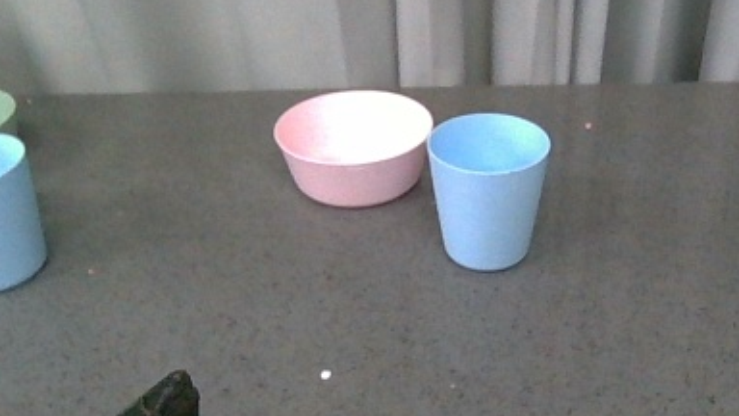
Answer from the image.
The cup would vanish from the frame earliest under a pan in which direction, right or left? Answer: left
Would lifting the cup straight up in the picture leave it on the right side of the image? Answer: yes
